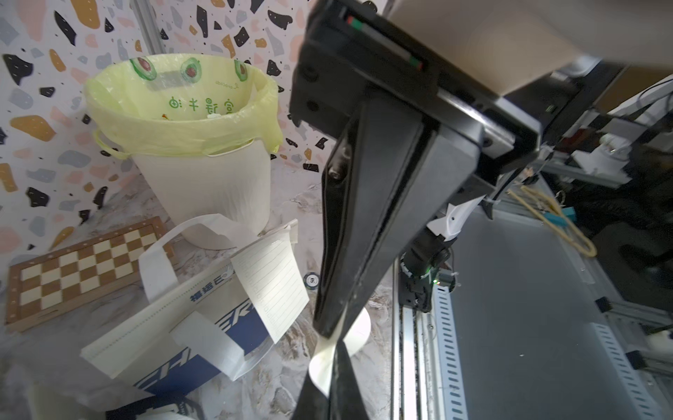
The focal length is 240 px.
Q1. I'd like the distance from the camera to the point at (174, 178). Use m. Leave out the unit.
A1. 0.382

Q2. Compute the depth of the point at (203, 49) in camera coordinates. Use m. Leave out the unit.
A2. 0.626

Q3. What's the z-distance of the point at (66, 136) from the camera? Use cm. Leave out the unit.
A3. 49.6

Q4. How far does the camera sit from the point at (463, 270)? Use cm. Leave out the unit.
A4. 58.3

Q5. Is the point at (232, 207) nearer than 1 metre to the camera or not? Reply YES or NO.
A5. YES

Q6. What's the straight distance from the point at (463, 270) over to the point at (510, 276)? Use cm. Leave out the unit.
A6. 12.0

